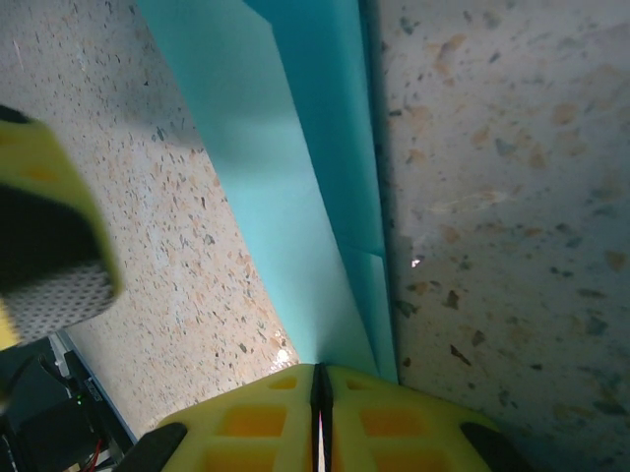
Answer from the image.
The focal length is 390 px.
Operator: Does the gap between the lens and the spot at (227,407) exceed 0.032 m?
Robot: yes
